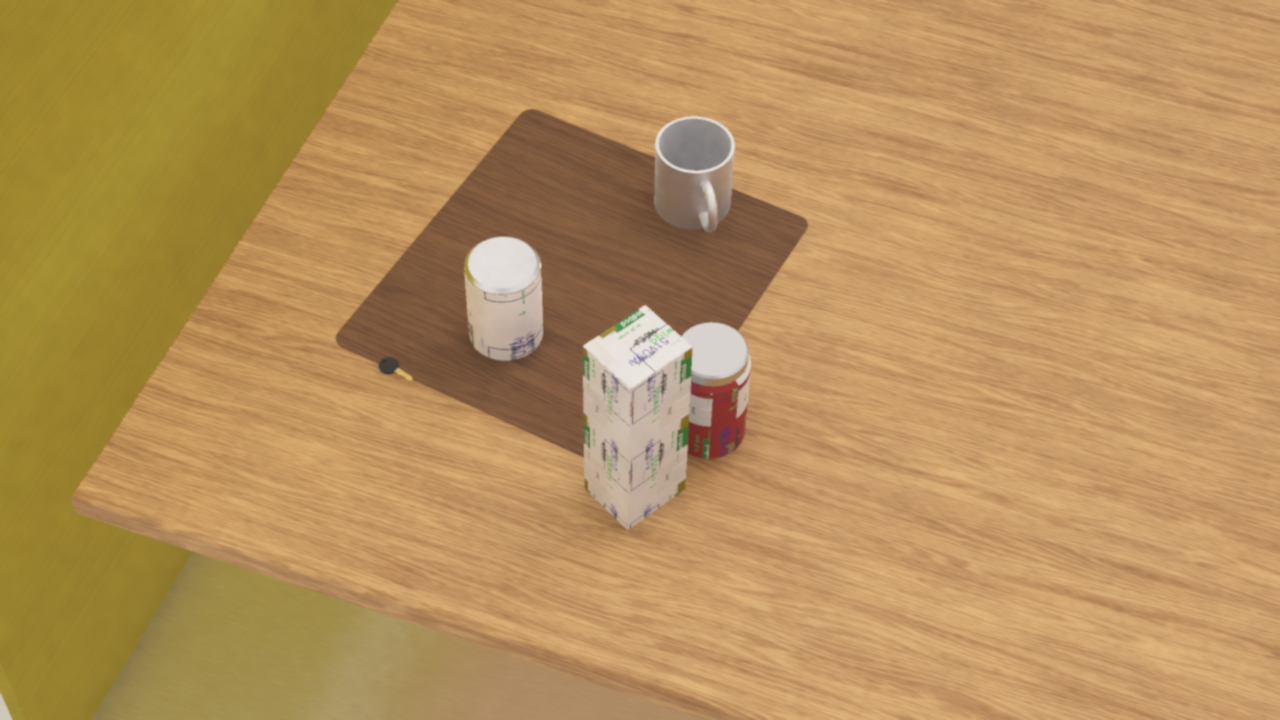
How far does the camera sit from the box at (x=636, y=416)?
A. 1.8 m
B. 3.6 m
C. 7.1 m
D. 14.1 m
=> A
In this picture, how far from the camera is the key at (x=392, y=368)?
A. 2.1 m
B. 1.3 m
C. 0.8 m
=> A
Compute the depth of the jar at (x=717, y=389) in camera coordinates.
A. 7.6 m
B. 3.8 m
C. 1.9 m
=> C
What distance separates the can at (x=504, y=298) from the camera?
A. 3.7 m
B. 6.9 m
C. 2.0 m
=> C
